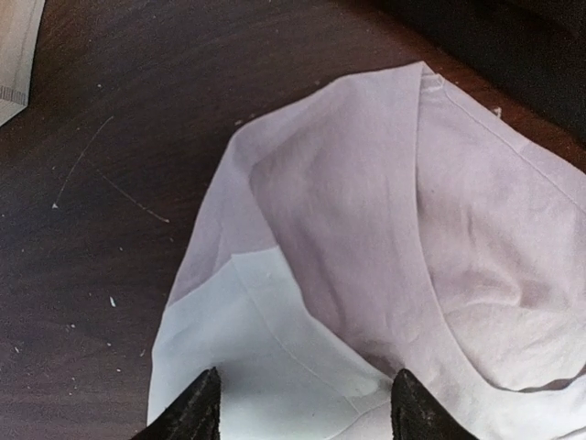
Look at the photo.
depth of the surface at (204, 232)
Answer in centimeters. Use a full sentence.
From where the picture was taken, the surface at (204, 232) is about 10 centimetres away.

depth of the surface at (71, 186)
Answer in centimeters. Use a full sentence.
From where the picture was taken, the surface at (71, 186) is about 11 centimetres away.

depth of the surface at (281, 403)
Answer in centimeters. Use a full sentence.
From where the picture was taken, the surface at (281, 403) is about 10 centimetres away.

